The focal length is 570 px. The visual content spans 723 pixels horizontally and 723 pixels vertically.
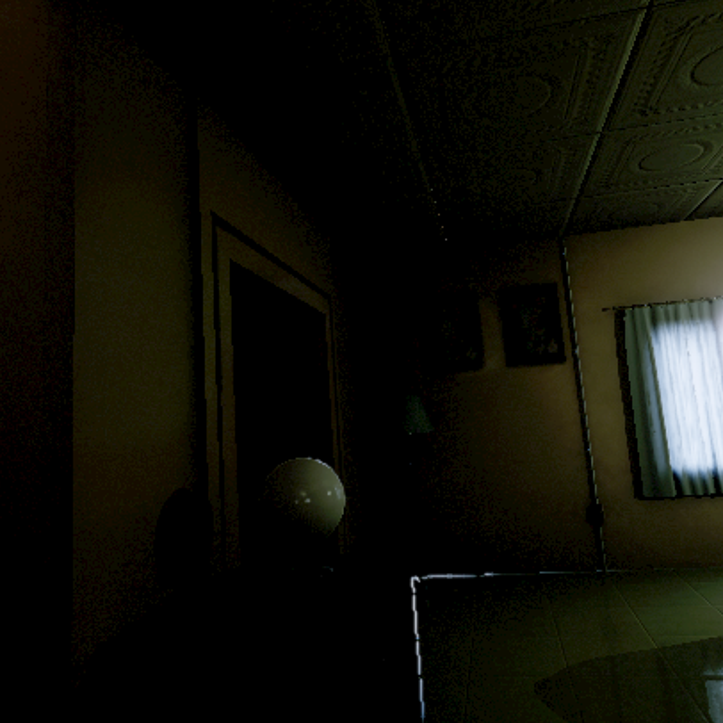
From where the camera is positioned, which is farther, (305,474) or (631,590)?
(631,590)

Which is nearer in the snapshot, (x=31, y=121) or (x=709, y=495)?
(x=31, y=121)

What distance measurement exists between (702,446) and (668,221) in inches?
73.6

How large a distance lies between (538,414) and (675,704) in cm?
254

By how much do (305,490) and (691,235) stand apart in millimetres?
4274

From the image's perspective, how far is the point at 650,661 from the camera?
2.93 metres

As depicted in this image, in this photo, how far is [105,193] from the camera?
1.87 metres

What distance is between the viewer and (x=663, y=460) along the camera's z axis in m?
4.49

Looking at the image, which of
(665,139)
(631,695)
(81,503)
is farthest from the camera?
(665,139)

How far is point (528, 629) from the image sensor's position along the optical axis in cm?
352

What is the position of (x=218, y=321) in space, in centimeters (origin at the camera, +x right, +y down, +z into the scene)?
(-61, -18, 249)

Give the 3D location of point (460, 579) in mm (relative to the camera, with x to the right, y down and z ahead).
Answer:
(820, 1767, 4709)

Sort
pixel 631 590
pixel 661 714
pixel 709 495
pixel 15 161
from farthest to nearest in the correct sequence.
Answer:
pixel 709 495 > pixel 631 590 > pixel 661 714 > pixel 15 161

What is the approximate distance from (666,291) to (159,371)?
13.8ft

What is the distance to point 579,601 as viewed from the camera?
155 inches

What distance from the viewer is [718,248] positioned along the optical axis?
4.57 m

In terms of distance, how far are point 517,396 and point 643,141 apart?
2.33m

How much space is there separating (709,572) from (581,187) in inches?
120

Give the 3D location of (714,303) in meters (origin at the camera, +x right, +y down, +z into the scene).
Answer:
(2.90, -0.48, 4.50)

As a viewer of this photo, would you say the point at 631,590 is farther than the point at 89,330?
Yes

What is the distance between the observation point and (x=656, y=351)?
15.0 ft

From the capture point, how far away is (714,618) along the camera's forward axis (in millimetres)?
3391

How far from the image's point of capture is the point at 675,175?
368 cm
